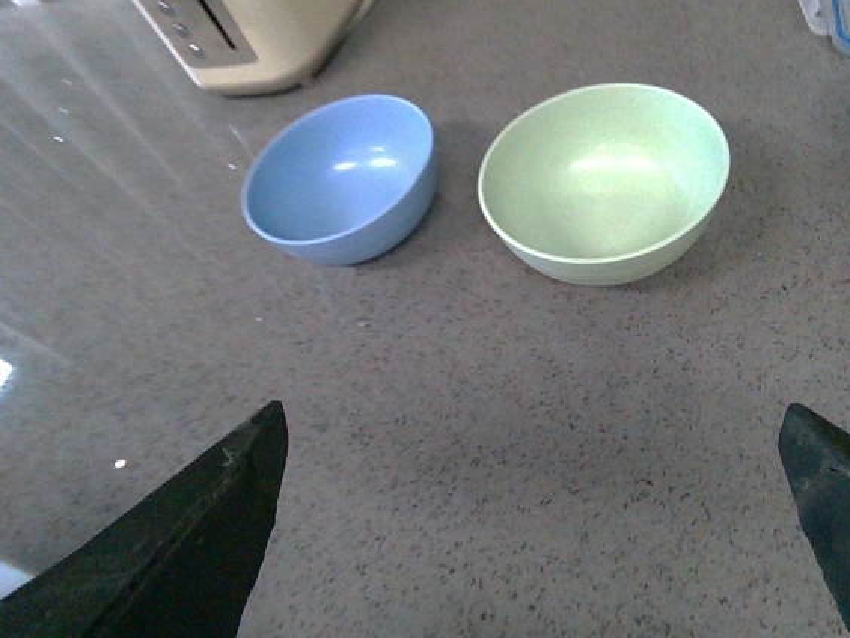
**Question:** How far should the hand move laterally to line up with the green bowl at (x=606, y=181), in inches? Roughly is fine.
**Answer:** 3 inches right

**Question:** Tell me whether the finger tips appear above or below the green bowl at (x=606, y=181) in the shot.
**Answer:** below

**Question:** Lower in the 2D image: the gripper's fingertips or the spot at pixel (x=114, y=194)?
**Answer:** the gripper's fingertips

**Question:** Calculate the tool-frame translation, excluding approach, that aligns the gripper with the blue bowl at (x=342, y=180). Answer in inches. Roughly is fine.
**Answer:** 4 inches left / 3 inches down

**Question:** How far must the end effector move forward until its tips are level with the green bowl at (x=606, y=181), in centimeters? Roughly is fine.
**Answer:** 28 centimeters

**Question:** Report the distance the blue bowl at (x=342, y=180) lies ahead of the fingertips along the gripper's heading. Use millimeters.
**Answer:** 339 millimeters

